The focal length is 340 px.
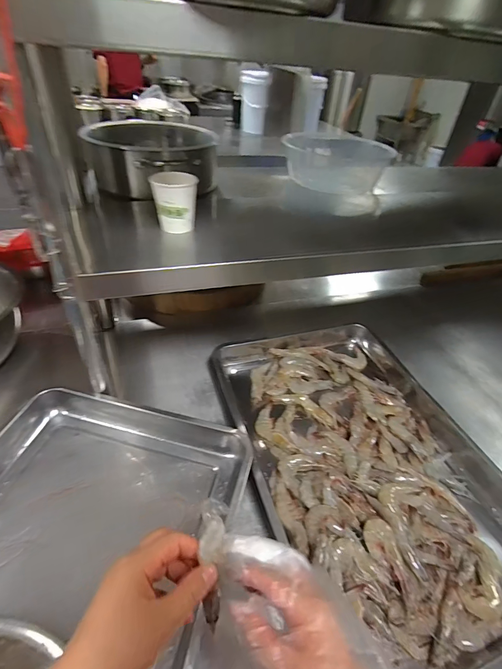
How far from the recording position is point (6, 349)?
726 mm

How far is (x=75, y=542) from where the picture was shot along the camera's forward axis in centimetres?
49.4

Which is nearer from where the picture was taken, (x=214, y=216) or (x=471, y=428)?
(x=471, y=428)

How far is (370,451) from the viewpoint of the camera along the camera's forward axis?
610mm

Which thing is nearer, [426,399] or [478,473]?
[478,473]

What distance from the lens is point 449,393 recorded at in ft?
2.541

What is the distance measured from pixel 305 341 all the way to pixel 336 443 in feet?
0.953

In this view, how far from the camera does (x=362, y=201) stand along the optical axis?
0.978 m

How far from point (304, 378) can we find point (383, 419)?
174 millimetres

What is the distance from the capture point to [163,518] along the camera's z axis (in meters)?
0.521

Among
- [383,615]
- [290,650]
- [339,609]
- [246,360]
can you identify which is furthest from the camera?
[246,360]

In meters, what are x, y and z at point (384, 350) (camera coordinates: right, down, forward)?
(0.314, 0.036, 0.808)

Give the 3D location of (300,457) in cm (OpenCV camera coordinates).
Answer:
(8.5, 21.1, 59.2)

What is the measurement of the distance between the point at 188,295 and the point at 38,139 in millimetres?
574

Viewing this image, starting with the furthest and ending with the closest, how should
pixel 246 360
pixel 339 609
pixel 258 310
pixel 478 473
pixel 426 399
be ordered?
1. pixel 258 310
2. pixel 246 360
3. pixel 426 399
4. pixel 478 473
5. pixel 339 609

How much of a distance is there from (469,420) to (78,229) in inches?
35.72

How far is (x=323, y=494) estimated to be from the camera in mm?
522

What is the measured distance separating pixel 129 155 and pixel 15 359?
1.700 ft

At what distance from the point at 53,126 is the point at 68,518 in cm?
61.8

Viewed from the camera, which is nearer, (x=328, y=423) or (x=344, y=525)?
(x=344, y=525)

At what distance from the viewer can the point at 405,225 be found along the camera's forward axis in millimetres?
1263

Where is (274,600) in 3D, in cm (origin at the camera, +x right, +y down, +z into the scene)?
(1.8, 20.2, 26.1)

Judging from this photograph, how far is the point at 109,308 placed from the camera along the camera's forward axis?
825 millimetres
